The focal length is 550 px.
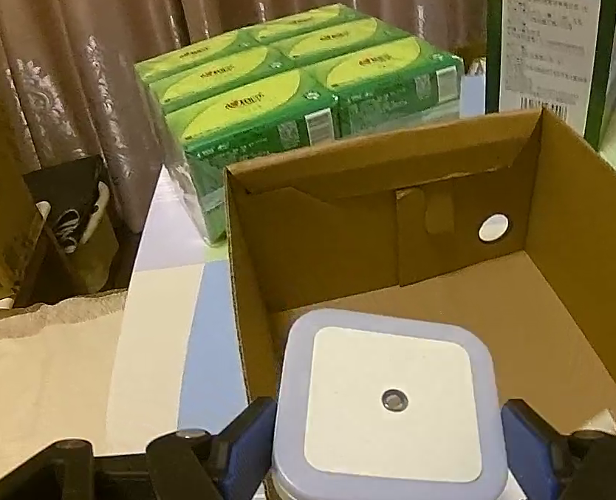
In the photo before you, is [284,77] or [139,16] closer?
[284,77]

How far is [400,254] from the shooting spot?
0.382 metres

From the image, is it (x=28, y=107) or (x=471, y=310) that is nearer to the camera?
(x=471, y=310)

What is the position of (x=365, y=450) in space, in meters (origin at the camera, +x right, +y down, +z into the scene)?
(0.014, 0.051, 0.134)

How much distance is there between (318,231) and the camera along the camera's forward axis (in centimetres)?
36.1

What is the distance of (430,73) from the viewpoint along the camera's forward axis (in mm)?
469

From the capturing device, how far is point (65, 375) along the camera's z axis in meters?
0.747

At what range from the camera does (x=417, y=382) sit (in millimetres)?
150

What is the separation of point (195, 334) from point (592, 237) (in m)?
0.285

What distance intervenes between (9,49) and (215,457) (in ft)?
5.277

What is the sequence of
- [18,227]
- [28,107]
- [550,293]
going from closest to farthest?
1. [550,293]
2. [18,227]
3. [28,107]

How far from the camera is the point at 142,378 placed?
14.93 inches

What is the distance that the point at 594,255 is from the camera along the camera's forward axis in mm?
311

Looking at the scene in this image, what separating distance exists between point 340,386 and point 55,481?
8.3cm

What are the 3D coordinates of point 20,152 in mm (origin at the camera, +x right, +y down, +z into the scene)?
(-920, -309, 1560)

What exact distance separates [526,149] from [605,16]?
0.622 ft

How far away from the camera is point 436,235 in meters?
0.378

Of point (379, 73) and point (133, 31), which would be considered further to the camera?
point (133, 31)

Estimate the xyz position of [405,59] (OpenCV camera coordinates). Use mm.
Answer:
(86, -177, 484)

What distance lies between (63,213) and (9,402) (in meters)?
0.729

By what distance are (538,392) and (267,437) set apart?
9.68 inches

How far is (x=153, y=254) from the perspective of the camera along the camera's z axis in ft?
1.572

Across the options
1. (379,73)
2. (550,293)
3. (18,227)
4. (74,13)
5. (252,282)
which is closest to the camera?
(252,282)
